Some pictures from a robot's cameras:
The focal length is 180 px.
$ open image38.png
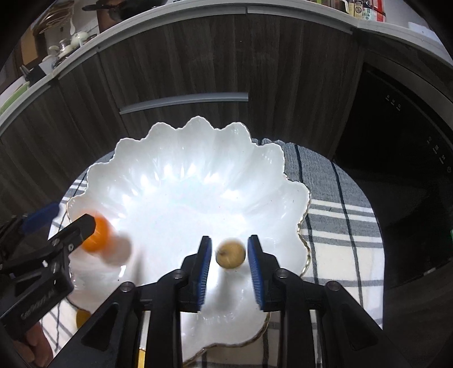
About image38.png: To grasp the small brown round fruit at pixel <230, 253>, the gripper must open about 2 cm.
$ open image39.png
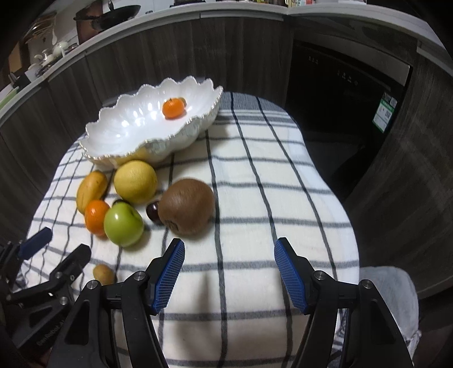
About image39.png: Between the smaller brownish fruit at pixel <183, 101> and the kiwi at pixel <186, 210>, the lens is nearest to the kiwi.
